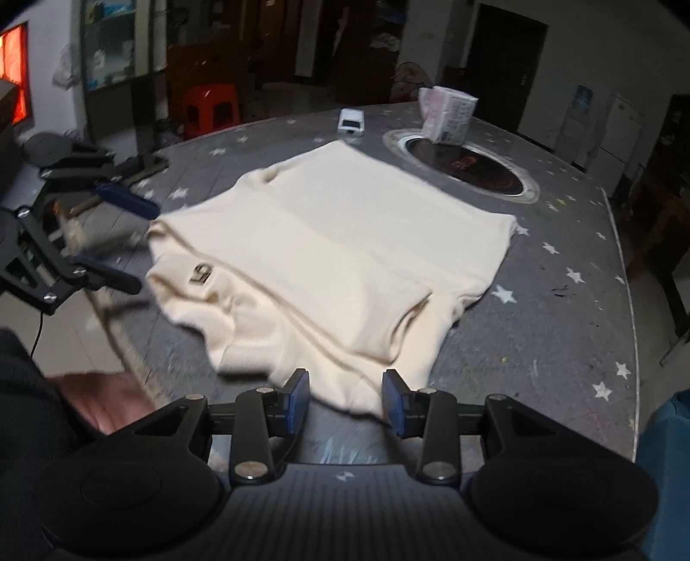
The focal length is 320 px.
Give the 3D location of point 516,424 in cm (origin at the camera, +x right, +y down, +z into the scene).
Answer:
(4.5, 3.3, 7.1)

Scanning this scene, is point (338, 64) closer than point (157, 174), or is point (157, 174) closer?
point (157, 174)

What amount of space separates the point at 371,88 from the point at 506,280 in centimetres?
412.1

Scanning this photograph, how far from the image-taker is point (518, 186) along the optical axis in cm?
49.5

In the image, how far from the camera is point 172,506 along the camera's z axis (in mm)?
40

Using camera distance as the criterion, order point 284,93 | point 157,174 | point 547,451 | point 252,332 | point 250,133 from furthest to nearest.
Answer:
1. point 284,93
2. point 250,133
3. point 157,174
4. point 252,332
5. point 547,451

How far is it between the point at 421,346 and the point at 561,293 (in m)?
0.20

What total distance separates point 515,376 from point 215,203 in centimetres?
30.2

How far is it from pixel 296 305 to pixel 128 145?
81.64 inches

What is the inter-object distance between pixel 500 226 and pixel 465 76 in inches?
186.43

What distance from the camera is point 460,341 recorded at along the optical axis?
22.4 cm

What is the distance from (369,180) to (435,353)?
0.25m

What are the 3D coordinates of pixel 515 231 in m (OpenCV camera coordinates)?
(0.217, -0.085, 0.360)

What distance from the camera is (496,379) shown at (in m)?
0.20

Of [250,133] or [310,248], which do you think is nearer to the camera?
[310,248]

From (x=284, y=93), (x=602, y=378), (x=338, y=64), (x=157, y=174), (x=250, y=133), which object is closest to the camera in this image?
(x=602, y=378)

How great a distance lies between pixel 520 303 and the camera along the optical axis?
10.42 inches

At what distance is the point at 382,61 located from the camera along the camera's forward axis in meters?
3.21

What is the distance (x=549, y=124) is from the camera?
10.975 feet

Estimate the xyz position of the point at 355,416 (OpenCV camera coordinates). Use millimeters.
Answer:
(6, 67, 173)

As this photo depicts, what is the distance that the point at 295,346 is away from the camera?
18.9 cm

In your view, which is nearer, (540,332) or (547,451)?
(547,451)

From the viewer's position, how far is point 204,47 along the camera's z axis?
151.7 cm
